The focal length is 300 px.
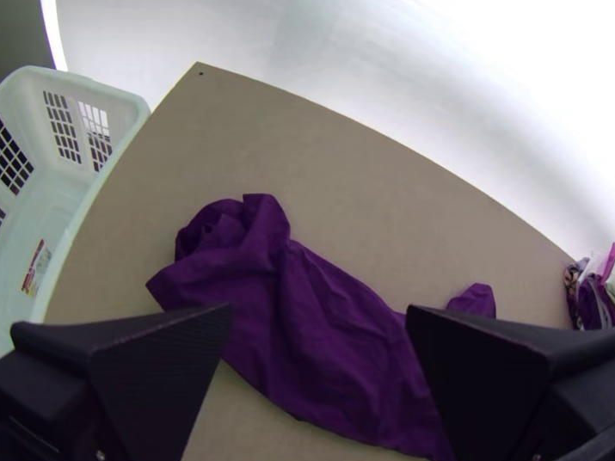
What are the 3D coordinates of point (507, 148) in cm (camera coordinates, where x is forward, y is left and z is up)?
(46.3, -38.3, 16.2)

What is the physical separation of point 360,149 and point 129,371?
426mm

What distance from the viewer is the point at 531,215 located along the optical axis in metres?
0.588

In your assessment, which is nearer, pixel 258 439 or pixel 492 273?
pixel 258 439

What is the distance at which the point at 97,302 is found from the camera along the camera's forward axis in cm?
24.8

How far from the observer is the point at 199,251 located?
25.5 centimetres

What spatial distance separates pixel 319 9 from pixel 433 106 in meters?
0.247

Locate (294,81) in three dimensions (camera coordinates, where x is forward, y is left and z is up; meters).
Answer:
(0.468, 0.024, 0.259)

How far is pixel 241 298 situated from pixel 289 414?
134 millimetres

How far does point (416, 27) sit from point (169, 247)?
1.423 feet

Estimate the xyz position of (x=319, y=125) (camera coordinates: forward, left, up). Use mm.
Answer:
(423, -17, 157)

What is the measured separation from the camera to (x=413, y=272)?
378 millimetres

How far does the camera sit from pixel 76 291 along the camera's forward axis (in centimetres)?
24.3

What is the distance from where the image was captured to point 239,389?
0.263m

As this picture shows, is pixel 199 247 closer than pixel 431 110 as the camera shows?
Yes

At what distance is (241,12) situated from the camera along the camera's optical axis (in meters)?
0.361

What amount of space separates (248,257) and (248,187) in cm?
11.3

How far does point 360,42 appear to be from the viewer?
0.379 m

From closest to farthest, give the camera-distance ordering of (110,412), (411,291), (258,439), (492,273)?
(110,412) < (258,439) < (411,291) < (492,273)

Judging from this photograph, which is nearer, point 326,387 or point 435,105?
point 326,387

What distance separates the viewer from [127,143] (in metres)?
0.322

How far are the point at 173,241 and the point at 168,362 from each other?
26.1 cm

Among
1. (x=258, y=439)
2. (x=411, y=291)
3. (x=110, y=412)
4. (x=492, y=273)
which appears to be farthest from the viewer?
(x=492, y=273)
